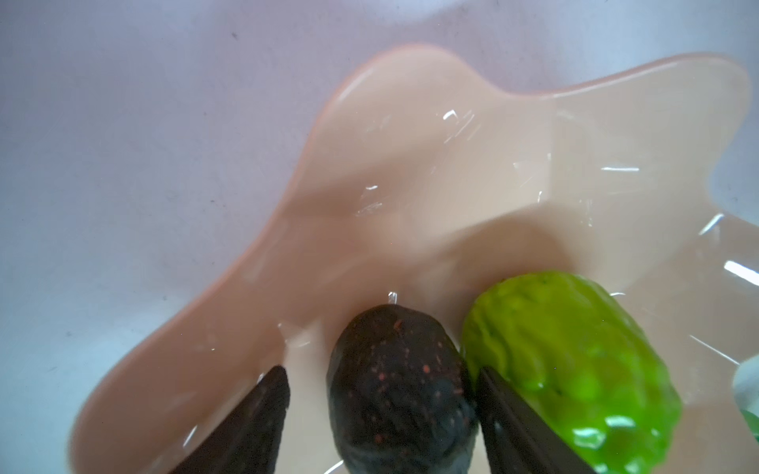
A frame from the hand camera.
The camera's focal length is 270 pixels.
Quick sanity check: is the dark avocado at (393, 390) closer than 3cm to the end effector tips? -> yes
